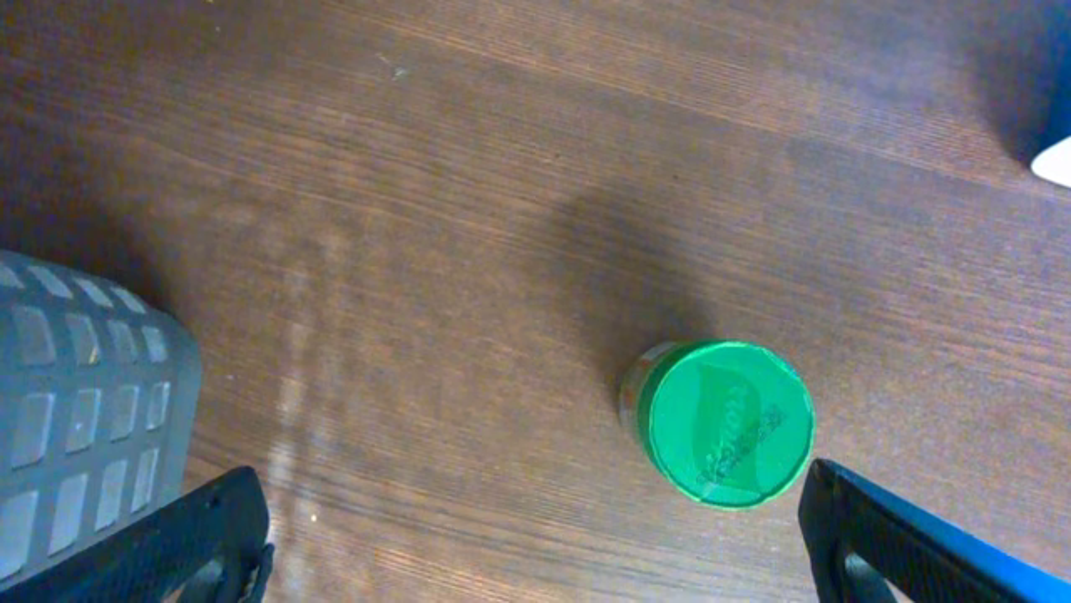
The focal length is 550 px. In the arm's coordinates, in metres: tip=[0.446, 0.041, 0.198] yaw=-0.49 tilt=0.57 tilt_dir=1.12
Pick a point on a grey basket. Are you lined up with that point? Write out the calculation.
Grey basket: pixel (97, 354)
Going straight down, the gripper lands at: (542, 406)
Gap right in the picture ≈ -0.174 m
Gap up in the picture ≈ 0.024 m
Picture right, in the arm's axes = (cos(yaw), sin(yaw)) = (cos(-0.49), sin(-0.49)) = (0.882, -0.471)
Picture up, in the arm's axes = (-sin(yaw), cos(yaw)) = (0.471, 0.882)
Move = gap right × picture right + gap up × picture up = -0.174 × (0.882, -0.471) + 0.024 × (0.471, 0.882) = (-0.142, 0.103) m
Target = tip + move = (0.446, 0.041) + (-0.142, 0.103) = (0.304, 0.144) m
Length of the move = √((-0.142)² + 0.103²) = 0.175 m
Lined up (within 0.02 m)? 0.175 ≥ 0.02, so no
